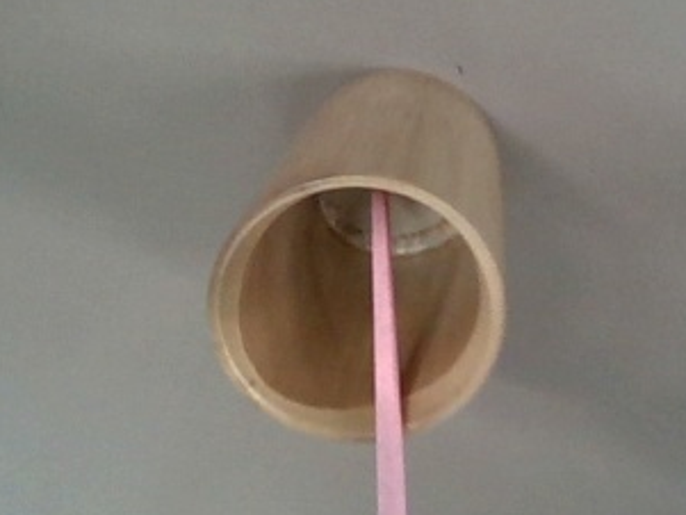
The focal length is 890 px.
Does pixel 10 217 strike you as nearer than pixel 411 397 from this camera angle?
No

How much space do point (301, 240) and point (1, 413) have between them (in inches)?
8.30

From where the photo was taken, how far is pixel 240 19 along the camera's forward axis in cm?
33.3

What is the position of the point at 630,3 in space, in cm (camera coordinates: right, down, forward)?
(10.4, -9.2, 30.7)

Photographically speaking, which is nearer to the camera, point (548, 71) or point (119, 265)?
point (548, 71)

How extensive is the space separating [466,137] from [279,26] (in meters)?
0.092

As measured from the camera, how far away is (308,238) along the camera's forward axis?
301 mm

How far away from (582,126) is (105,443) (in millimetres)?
261

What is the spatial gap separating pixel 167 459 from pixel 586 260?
21.6 cm

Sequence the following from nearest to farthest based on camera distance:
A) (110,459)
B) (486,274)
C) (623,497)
(486,274) < (623,497) < (110,459)

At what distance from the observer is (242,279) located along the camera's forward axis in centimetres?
24.6

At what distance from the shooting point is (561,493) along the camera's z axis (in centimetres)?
40.2

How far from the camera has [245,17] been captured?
33.2 centimetres

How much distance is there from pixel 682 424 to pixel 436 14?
209 millimetres

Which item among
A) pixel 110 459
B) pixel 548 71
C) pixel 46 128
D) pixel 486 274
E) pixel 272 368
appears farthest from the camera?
pixel 110 459

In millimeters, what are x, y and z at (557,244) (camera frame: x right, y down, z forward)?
(87, -5, 351)

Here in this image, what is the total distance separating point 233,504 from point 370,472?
6.9 centimetres

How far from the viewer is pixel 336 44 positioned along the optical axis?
33.1 cm

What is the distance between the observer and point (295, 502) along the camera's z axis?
0.427 meters

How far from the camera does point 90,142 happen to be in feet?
1.193

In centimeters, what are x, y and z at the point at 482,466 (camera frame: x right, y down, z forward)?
(6.4, 9.5, 40.2)

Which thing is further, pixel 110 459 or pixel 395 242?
pixel 110 459

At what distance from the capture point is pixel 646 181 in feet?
1.095
